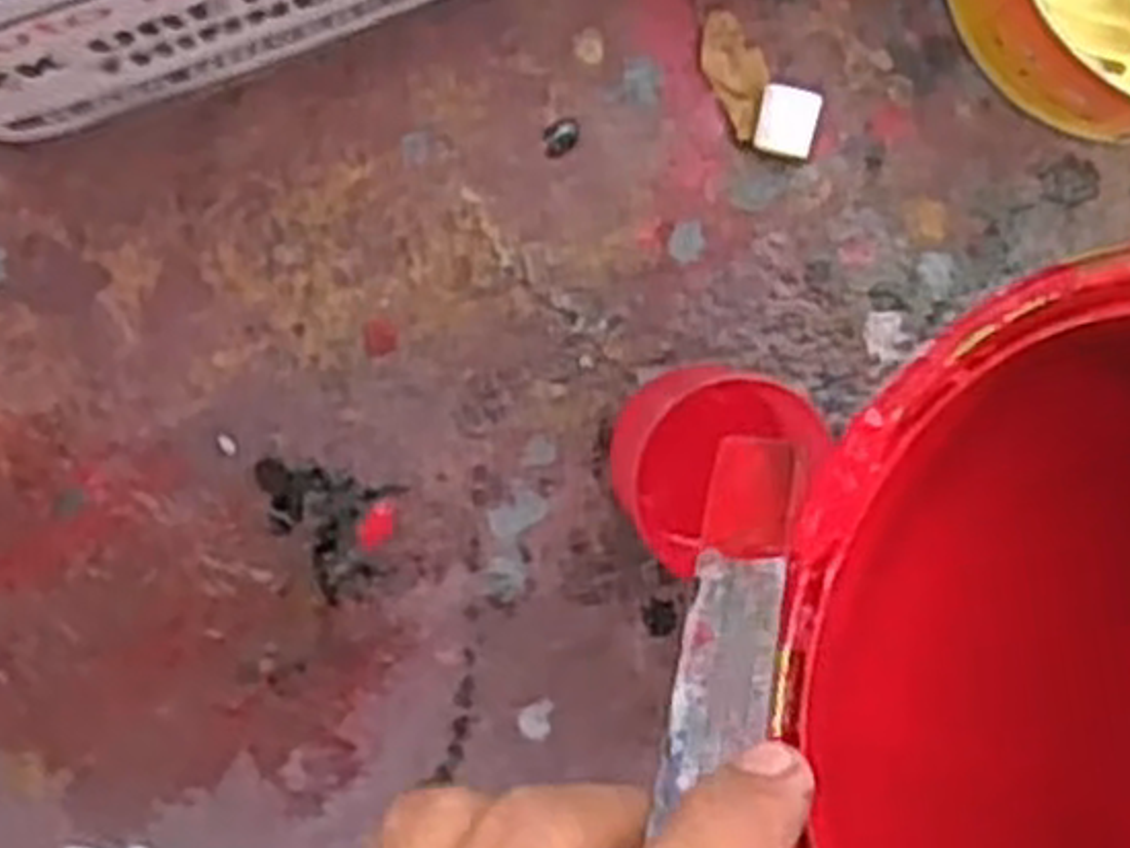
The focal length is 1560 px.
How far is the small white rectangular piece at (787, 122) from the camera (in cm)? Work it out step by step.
Edges: (795, 86), (778, 158)
True size ≈ 2.3 cm
Size in the image = √((795 - 778)² + (158 - 86)²) = 74 px
Depth = focal length · true size / size in the image = 1560 · 2.3 / 74 = 48.5 cm
